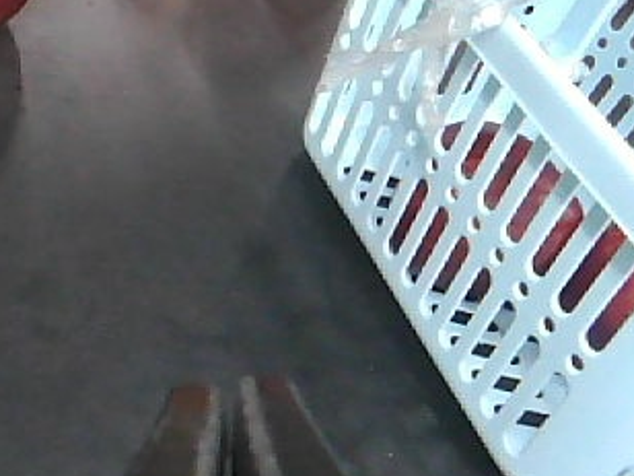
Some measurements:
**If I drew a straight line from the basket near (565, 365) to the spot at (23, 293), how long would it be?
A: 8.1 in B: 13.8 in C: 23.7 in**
A

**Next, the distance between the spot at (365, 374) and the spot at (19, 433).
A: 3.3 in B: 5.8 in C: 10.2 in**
B

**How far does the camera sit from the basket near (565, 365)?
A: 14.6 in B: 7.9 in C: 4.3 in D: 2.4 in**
A

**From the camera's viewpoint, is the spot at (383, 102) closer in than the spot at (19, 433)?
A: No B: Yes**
A

